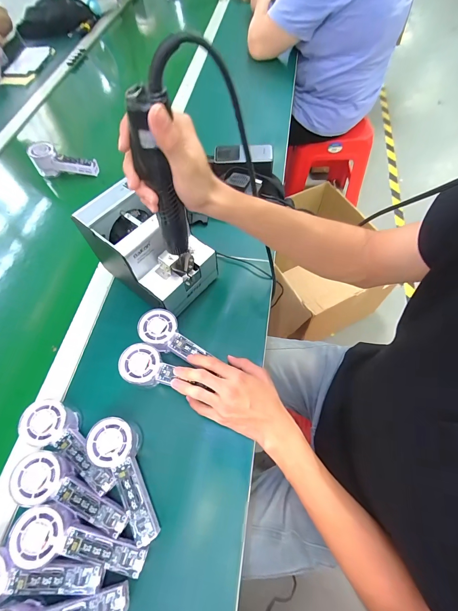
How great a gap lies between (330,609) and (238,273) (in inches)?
44.11

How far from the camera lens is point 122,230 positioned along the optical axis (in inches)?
19.51

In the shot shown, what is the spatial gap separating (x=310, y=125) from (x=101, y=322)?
3.637ft

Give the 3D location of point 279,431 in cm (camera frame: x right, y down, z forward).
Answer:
(6.7, 16.8, 38.7)

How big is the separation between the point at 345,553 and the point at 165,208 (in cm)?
44.7

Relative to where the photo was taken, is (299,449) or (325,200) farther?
(325,200)

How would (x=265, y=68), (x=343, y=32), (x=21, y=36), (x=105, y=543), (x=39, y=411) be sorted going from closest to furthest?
(x=105, y=543) < (x=39, y=411) < (x=343, y=32) < (x=265, y=68) < (x=21, y=36)

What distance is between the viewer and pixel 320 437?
49.8 centimetres

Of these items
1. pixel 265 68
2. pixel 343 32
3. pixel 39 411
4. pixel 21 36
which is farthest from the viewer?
pixel 21 36

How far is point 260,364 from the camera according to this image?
46.7cm

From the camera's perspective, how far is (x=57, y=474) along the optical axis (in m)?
0.360

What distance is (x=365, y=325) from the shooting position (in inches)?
51.69

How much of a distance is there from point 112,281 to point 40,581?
16.54 inches

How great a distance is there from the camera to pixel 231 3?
1108mm

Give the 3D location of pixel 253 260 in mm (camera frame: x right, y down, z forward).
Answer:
(48, -86, 562)

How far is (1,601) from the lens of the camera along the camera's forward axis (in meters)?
0.308

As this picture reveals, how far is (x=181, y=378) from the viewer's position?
0.417 m

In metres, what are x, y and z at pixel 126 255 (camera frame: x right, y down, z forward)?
(-0.144, -0.069, 0.406)

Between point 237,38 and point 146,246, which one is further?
point 237,38

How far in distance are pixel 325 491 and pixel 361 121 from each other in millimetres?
1377

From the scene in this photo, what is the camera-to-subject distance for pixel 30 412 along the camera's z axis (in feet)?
1.271

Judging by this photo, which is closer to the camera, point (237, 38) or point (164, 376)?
point (164, 376)

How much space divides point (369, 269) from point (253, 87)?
1.006 m
